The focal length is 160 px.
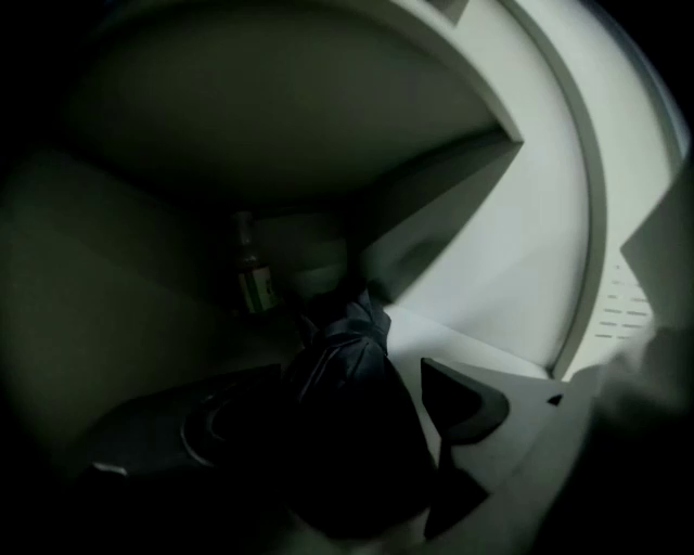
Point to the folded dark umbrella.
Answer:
(350, 352)

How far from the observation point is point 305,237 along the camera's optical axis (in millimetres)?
328

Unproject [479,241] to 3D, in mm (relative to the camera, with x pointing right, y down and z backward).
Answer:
(135, -38, -139)

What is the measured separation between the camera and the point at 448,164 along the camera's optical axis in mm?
136

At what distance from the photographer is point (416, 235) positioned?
0.208 metres

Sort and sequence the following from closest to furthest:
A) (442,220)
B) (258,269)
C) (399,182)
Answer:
(442,220), (399,182), (258,269)

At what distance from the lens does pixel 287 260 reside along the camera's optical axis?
1.037 feet

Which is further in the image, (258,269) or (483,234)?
(258,269)

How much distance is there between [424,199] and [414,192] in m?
0.018

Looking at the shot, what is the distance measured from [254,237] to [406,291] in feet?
0.932

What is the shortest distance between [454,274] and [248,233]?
32.7 cm

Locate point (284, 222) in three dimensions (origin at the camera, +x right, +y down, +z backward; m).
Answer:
(-0.124, -0.109, -0.300)

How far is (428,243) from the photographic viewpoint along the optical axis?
196 millimetres

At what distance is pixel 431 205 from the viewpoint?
174 millimetres

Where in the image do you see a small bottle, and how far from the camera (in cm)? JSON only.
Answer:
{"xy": [252, 278], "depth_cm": 25.5}

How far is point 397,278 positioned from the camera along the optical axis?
270 millimetres

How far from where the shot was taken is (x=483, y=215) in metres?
0.127

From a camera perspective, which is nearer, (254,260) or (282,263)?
(254,260)

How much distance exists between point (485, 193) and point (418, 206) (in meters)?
0.084
